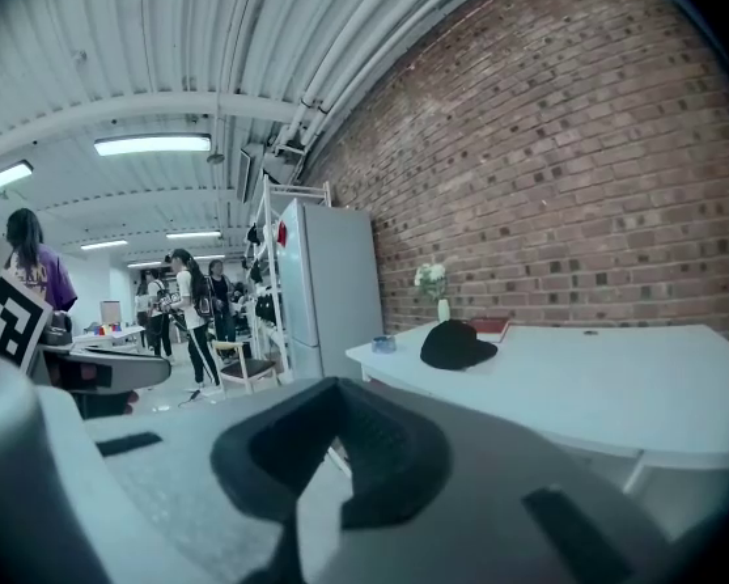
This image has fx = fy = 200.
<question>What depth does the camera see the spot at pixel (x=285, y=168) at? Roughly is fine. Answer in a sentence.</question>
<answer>The spot at pixel (x=285, y=168) has a depth from the camera of 2.0 m.</answer>
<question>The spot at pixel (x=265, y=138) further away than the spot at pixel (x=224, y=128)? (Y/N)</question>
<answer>Y</answer>
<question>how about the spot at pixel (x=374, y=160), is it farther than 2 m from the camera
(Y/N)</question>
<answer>N</answer>
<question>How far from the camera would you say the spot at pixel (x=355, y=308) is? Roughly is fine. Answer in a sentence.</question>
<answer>Seen from the camera, the spot at pixel (x=355, y=308) lies at a depth of 1.2 m.</answer>
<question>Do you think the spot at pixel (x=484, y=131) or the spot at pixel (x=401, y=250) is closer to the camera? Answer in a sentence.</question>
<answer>Comparing the spot at pixel (x=484, y=131) with the spot at pixel (x=401, y=250), the nearer to the camera is the spot at pixel (x=484, y=131).</answer>
